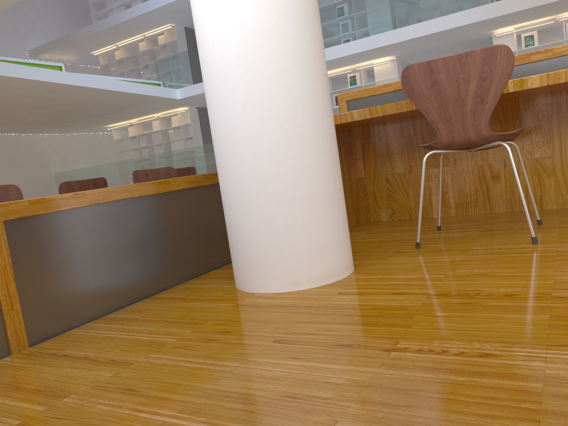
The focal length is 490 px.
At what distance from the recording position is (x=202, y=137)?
41.4ft

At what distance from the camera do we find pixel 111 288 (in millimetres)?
1644

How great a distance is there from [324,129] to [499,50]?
67cm

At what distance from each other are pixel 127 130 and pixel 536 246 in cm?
1511

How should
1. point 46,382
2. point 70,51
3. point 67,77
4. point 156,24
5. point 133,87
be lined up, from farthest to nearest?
point 70,51, point 156,24, point 133,87, point 67,77, point 46,382

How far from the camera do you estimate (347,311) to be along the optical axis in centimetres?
128

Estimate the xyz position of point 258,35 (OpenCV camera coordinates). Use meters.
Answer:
(-0.08, -0.53, 1.48)

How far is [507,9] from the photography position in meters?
7.41

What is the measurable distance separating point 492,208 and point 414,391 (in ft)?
6.27

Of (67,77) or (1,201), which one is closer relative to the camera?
(1,201)

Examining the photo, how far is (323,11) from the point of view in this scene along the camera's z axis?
29.4 ft

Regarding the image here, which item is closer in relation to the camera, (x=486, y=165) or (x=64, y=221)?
(x=64, y=221)

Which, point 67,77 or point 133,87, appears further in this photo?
point 133,87

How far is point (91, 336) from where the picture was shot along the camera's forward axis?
1390mm

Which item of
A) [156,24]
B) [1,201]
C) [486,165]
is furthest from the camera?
[156,24]

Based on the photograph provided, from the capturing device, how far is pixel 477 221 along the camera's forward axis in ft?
7.63

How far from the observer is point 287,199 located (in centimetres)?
153

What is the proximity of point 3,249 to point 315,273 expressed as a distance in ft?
2.95

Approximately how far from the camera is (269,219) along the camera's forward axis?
5.07 ft

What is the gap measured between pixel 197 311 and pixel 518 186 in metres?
1.17

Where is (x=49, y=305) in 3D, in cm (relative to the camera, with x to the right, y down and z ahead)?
(-69, 27, 145)

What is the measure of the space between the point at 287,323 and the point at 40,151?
13.8 metres

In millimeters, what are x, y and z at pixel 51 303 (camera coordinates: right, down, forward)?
(-688, 269, 1458)
